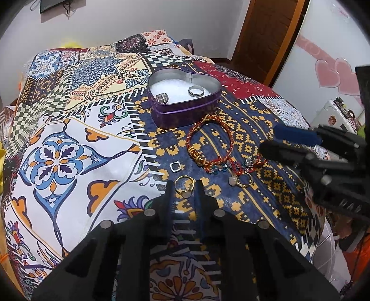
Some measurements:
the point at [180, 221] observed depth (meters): 0.104
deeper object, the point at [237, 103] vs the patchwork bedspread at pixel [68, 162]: point at [237, 103]
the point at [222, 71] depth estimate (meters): 0.267
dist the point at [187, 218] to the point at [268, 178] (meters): 0.094
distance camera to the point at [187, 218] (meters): 0.107
